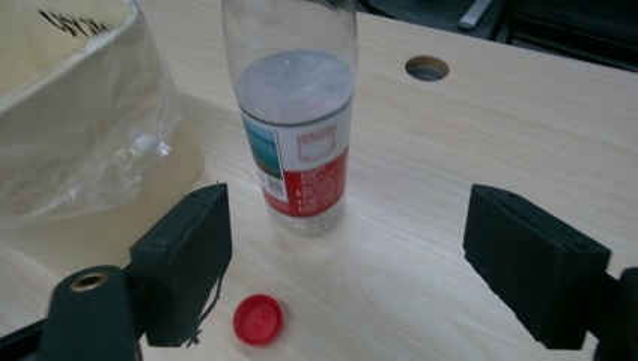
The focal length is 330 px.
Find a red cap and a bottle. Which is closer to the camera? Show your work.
Red cap: at (258, 319), depth ≈ 22.3 cm
Bottle: at (289, 36), depth ≈ 13.7 cm
Depths: 13.7 < 22.3
Closer to the camera: bottle
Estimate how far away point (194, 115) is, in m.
0.351
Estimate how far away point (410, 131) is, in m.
0.319
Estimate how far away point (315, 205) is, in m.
0.219
